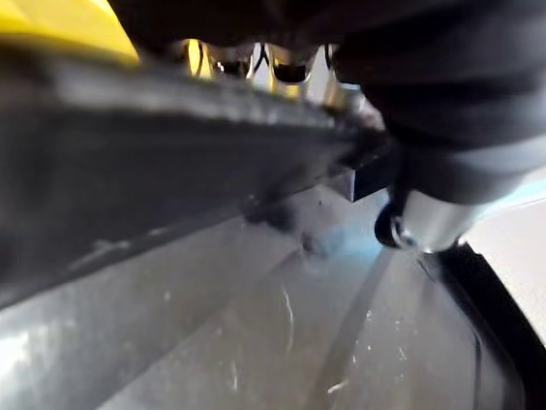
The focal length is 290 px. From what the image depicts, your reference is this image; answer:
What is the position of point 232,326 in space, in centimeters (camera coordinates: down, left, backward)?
(4.8, 1.6, -11.5)

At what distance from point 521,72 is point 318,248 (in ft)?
0.341

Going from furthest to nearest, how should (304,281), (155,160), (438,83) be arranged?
(304,281), (155,160), (438,83)

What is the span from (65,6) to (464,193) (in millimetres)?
98

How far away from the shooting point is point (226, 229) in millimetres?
122

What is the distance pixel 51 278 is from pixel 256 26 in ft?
0.322

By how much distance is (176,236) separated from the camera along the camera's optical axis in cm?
11.5

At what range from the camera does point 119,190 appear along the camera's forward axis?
90mm

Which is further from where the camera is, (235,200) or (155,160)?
(155,160)

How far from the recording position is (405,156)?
80mm

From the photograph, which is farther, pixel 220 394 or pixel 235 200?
pixel 220 394

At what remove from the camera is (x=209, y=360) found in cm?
10.3

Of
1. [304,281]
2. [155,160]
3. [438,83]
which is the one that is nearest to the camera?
[438,83]

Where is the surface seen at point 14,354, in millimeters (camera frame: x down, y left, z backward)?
(40, 70, -78)

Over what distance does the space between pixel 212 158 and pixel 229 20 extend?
3.6cm

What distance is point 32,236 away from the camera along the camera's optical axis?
3.05 inches

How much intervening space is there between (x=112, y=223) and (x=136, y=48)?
54 millimetres

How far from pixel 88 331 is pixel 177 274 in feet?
0.106

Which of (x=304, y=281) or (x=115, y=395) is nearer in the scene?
(x=115, y=395)

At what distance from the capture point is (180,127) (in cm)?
8.6

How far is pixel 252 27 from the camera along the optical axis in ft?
0.225

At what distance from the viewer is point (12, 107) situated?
63 mm

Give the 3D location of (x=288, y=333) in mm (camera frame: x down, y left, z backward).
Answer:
(57, -7, -128)
